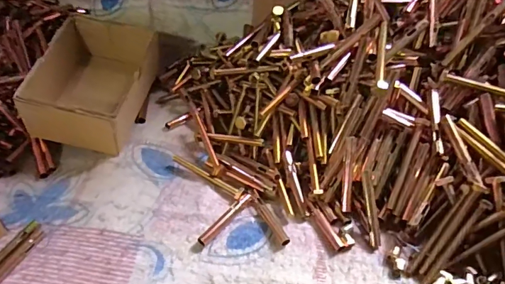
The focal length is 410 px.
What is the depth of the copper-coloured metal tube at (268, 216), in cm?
47.9
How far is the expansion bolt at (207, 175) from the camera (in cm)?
51.9
